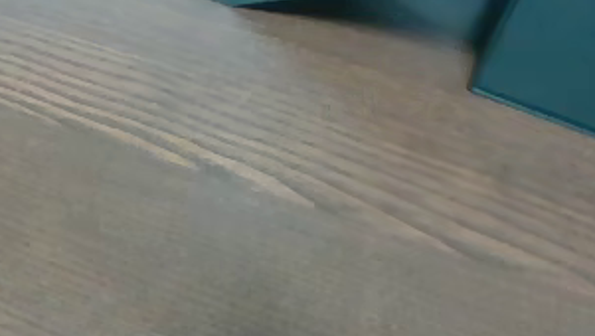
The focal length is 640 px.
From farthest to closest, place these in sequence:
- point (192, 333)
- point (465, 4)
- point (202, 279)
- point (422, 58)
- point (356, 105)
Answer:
point (465, 4) → point (422, 58) → point (356, 105) → point (202, 279) → point (192, 333)

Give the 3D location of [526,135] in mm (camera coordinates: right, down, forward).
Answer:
(135, -18, 418)

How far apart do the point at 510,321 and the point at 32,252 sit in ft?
0.701

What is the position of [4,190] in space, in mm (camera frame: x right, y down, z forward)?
(-135, 10, 280)

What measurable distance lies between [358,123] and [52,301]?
0.684 ft

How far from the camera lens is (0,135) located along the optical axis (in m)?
0.307

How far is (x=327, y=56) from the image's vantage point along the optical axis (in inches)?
16.99

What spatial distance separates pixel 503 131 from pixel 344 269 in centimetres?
16.9

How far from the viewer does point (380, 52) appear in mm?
452

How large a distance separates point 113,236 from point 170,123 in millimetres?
87

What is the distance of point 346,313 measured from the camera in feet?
0.915

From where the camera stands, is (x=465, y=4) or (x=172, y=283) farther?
(x=465, y=4)

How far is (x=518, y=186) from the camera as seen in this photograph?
376mm

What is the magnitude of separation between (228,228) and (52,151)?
97mm

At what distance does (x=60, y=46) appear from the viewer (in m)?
0.372

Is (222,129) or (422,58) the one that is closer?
(222,129)

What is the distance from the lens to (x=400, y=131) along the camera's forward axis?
38.8 centimetres

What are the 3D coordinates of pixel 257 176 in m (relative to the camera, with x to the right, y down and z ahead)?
(-0.021, 0.005, 0.329)

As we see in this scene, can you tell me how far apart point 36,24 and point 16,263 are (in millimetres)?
187

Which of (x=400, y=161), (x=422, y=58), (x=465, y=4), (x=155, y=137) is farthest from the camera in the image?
(x=465, y=4)

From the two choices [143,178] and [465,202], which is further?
[465,202]

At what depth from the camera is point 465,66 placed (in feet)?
1.519

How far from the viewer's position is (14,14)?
38.5 cm
